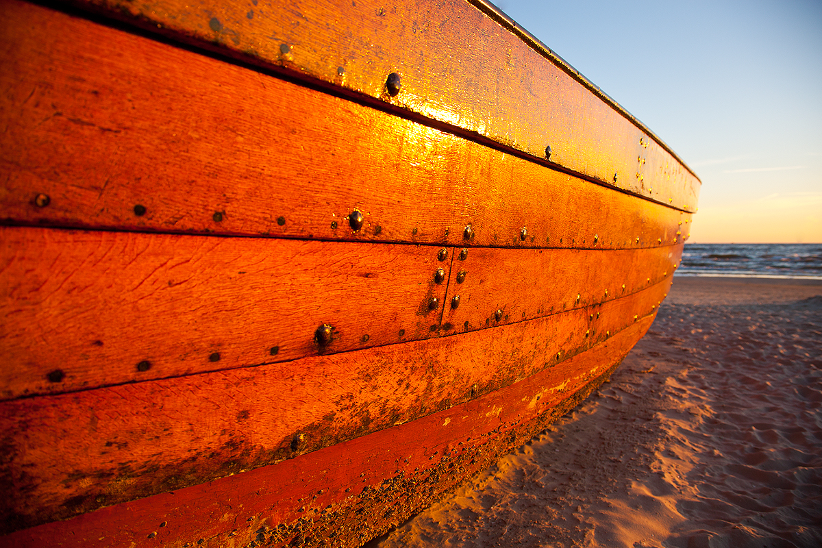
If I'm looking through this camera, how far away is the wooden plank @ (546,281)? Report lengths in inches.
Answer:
70.1 inches
